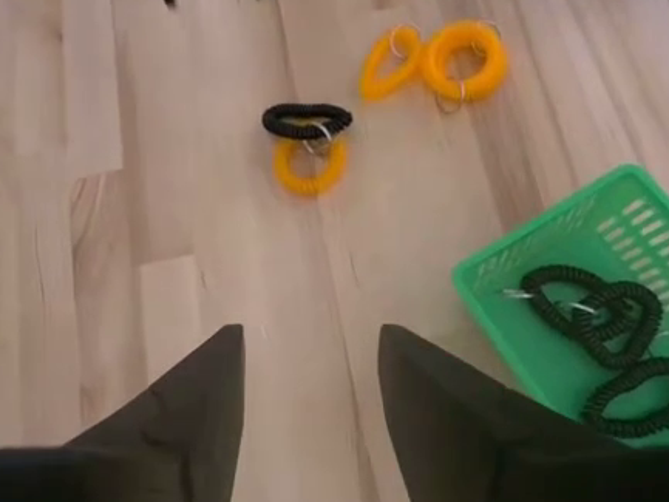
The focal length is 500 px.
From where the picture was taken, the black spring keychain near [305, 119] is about 363 millimeters away.
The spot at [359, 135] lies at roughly 359 millimeters from the camera.
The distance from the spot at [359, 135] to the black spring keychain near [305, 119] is 41 millimeters.
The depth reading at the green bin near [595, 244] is 325 millimeters.
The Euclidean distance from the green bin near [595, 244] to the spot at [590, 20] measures 162 millimeters.
